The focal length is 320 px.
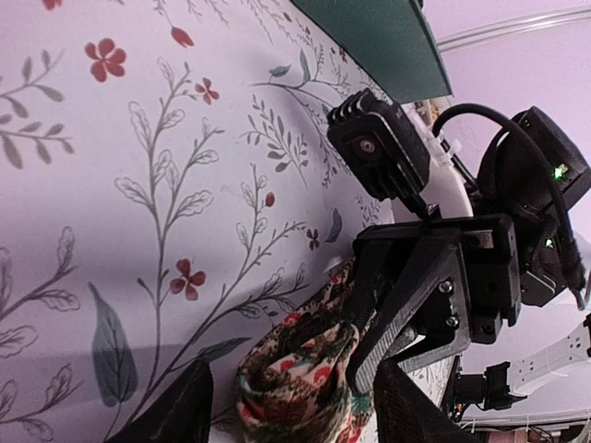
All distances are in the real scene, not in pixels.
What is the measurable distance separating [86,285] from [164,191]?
0.040 m

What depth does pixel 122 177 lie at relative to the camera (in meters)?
0.085

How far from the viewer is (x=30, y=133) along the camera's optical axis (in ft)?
0.202

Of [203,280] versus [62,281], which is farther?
[203,280]

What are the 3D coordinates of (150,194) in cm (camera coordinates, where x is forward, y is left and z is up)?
(9.3, 4.5, 0.7)

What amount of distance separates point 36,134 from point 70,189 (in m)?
0.019

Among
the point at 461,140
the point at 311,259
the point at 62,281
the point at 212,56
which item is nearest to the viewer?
the point at 62,281

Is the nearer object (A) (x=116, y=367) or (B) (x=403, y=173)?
(A) (x=116, y=367)

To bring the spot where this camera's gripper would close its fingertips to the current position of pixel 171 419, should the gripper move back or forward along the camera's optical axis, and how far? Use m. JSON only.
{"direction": "back", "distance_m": 0.033}

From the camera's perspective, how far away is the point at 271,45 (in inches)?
6.52

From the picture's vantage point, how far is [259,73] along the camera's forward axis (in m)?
0.152

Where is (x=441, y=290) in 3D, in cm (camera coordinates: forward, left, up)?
(13.7, -7.2, -3.5)

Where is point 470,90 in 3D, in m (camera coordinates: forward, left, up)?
(0.672, -0.452, 0.321)

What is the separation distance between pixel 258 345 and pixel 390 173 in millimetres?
96

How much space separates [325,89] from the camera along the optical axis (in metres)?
0.216

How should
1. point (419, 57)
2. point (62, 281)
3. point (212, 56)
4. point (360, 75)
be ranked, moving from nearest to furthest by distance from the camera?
point (62, 281), point (212, 56), point (419, 57), point (360, 75)

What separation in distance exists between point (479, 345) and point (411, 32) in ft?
2.517

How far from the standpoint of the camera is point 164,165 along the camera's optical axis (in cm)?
9.9

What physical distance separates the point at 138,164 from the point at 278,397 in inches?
3.52

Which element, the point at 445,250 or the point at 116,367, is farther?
the point at 445,250

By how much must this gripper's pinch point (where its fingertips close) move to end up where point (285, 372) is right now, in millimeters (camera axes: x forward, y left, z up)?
(10, 3, -4)

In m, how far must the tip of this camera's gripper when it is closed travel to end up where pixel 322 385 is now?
0.014

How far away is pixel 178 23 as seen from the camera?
11.0 centimetres

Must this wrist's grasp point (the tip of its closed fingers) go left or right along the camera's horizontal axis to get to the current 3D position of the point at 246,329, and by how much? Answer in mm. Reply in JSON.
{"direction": "left", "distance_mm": 19}

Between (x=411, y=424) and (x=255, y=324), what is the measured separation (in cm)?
7.5

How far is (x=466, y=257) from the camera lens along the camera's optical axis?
0.146 meters

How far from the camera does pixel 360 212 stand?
0.230 m
